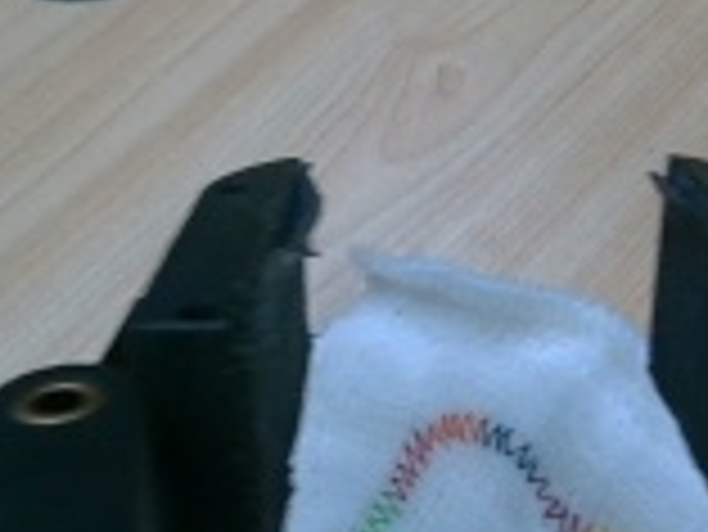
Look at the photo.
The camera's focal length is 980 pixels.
- Estimate, in the real 3D scene, the distance from the spot at pixel 448,430 to the spot at pixel 701,123. Use a full sentence.
- A straight line from the spot at pixel 448,430 to the spot at pixel 701,123 would be 0.087 metres long.
- What's the depth to the spot at pixel 87,42? Use a full sentence.
- The estimated depth of the spot at pixel 87,42 from the camera is 0.222 metres.
- Estimate the distance from the camera to the spot at pixel 155,2. Use a full sentence.
- Relative to the camera, the spot at pixel 155,2 sits at a depth of 0.227 metres.
- What's the depth of the spot at pixel 426,380 in this frame? Use a full sentence.
- From the look of it, the spot at pixel 426,380 is 0.160 metres from the camera.
- How far off is the spot at pixel 358,462 from the spot at pixel 155,2? Use a full sentence.
- The real-world distance between the spot at pixel 155,2 and the spot at pixel 358,462 is approximately 0.124 metres.
